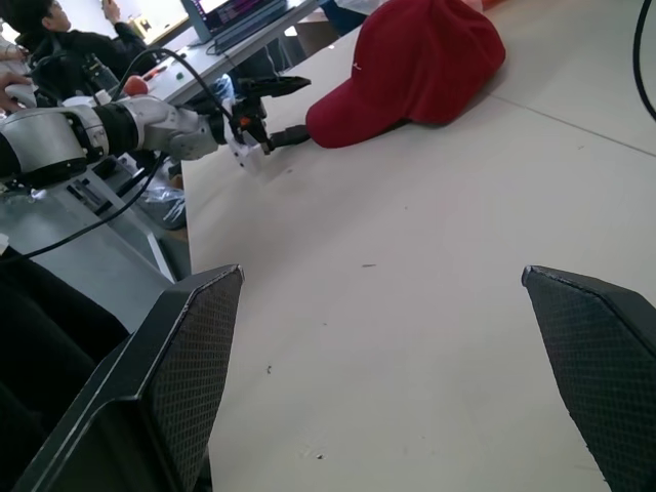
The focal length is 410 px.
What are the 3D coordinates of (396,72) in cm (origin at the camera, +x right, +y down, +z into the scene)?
(8.2, -19.4, 45.2)

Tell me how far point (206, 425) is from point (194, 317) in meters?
0.021

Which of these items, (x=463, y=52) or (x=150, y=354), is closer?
(x=150, y=354)

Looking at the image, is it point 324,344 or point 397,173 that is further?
point 397,173

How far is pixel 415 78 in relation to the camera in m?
0.440

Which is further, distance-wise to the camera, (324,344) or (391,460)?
(324,344)

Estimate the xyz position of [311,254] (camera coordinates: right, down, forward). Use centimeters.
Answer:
(-1.2, 0.9, 39.8)

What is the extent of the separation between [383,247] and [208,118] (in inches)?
12.85

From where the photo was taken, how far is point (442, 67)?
429 mm

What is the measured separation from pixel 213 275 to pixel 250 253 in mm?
367

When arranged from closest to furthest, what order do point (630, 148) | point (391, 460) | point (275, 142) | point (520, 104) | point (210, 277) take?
point (210, 277) < point (391, 460) < point (630, 148) < point (520, 104) < point (275, 142)

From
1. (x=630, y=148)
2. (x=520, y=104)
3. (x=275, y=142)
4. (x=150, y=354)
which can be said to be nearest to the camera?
(x=150, y=354)

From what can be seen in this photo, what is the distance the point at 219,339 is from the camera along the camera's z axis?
8.4cm

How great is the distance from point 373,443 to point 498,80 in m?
0.430

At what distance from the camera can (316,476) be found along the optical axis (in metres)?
0.245

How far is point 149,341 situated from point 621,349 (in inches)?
3.06

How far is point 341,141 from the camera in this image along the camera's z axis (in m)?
0.521

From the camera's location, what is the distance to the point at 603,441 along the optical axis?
73 mm

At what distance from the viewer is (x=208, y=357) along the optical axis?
7.8 cm

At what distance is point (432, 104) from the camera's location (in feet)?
1.442

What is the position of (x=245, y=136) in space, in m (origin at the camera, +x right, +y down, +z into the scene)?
(-0.105, -0.147, 0.547)

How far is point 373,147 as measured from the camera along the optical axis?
49.2 cm

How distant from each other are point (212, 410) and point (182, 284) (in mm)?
25
